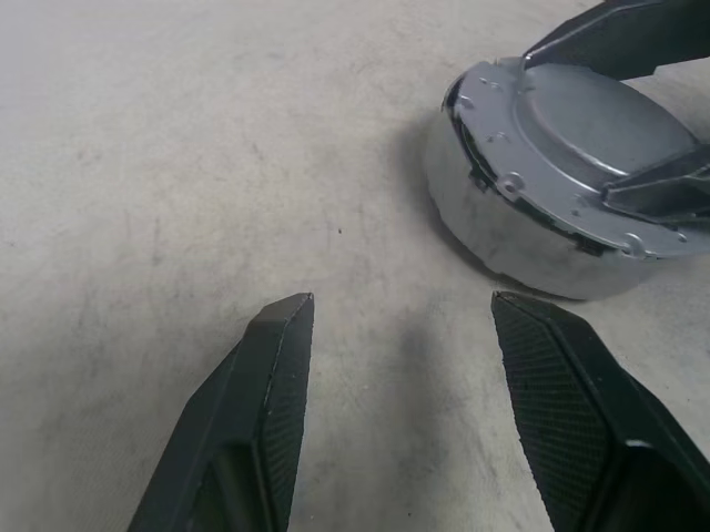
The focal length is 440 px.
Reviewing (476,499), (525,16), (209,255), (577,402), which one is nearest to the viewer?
(577,402)

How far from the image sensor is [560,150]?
12.2 centimetres

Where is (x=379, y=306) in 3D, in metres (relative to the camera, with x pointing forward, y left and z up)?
(0.126, -0.007, -0.011)

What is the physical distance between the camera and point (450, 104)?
0.130 metres

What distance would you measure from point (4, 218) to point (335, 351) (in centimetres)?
10.4

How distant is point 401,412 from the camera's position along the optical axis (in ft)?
0.358

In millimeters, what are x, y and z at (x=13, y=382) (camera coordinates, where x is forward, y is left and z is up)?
(103, 81, -27)

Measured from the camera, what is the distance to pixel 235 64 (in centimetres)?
18.2

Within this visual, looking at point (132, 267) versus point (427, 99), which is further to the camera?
point (427, 99)

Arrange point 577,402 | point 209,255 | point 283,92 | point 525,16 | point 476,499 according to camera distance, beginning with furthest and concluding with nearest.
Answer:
point 525,16 > point 283,92 > point 209,255 > point 476,499 > point 577,402

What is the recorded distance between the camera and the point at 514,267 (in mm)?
125

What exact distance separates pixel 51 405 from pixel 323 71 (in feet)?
0.513

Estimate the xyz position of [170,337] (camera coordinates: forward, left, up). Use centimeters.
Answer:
(11.4, 4.8, -1.8)

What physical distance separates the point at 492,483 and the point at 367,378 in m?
0.038

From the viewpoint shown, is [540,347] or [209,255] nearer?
[540,347]

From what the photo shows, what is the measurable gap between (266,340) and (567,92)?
12.3 centimetres

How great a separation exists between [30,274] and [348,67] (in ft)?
0.476

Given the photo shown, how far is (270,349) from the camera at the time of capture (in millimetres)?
72

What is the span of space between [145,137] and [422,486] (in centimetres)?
13.9

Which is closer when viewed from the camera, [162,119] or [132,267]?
[132,267]

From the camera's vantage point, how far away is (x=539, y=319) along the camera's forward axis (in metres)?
0.080

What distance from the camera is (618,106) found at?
13.8 cm

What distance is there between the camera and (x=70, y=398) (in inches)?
4.03
